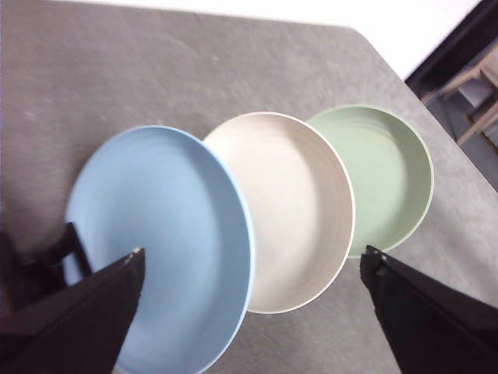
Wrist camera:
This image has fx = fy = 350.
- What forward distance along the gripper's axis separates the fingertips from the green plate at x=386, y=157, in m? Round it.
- 0.34 meters
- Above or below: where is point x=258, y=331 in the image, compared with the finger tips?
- below
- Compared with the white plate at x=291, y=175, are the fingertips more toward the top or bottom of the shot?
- bottom
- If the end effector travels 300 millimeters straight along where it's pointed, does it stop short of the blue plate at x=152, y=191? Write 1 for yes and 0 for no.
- 0
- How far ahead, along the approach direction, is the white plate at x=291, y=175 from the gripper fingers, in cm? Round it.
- 23 centimeters
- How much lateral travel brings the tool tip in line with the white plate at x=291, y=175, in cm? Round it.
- right by 4 centimeters
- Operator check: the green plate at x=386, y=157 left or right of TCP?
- right
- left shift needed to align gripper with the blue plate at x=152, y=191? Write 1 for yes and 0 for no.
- 1
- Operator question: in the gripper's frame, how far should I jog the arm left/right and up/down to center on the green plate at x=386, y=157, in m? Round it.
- right by 0.17 meters; down by 0.06 meters
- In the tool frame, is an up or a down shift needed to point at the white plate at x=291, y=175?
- down
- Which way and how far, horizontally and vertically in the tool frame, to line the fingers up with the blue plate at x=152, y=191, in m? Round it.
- left by 0.09 meters; down by 0.04 meters
